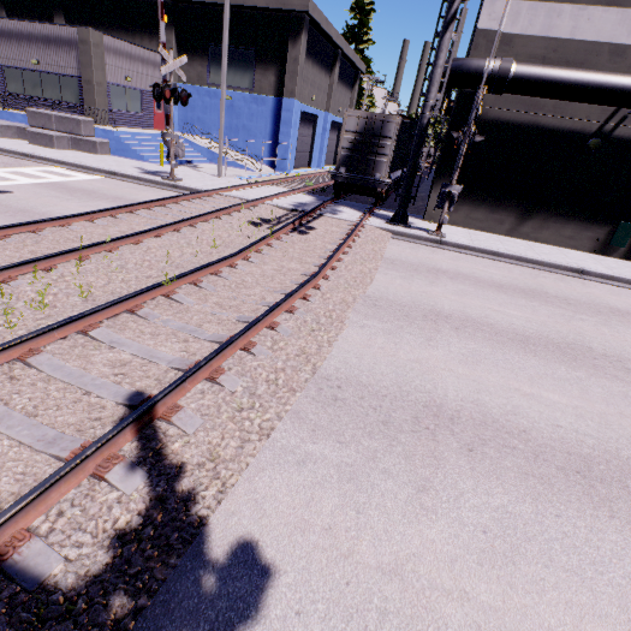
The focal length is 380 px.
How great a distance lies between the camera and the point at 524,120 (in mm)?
16230

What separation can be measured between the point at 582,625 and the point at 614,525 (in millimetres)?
1413

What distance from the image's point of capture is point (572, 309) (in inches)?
413

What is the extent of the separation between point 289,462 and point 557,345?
6719 millimetres

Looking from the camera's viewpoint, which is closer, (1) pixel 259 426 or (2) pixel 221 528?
(2) pixel 221 528

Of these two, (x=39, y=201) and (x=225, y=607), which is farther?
(x=39, y=201)

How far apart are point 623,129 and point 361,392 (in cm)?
1728

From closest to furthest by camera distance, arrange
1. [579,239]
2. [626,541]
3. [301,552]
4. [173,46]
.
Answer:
1. [301,552]
2. [626,541]
3. [579,239]
4. [173,46]

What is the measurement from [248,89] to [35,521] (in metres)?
32.2

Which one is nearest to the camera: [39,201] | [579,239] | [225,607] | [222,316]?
[225,607]

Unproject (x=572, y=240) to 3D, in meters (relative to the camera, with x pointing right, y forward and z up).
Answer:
(11.31, 17.31, 3.26)

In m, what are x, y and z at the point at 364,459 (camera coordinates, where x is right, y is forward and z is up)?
(0.55, 4.31, -1.63)

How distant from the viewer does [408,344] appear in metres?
7.08

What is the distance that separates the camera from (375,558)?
3286 millimetres

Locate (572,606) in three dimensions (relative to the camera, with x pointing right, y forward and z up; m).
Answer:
(2.13, 3.20, -2.42)

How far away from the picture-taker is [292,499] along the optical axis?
145 inches

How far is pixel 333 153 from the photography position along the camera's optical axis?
149 ft

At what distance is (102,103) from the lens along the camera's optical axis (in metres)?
24.1

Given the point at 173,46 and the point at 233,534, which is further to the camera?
the point at 173,46

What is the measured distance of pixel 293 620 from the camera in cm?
275

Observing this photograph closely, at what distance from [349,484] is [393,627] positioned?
1.29m

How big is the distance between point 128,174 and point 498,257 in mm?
16424

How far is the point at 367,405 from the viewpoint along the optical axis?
5220 millimetres
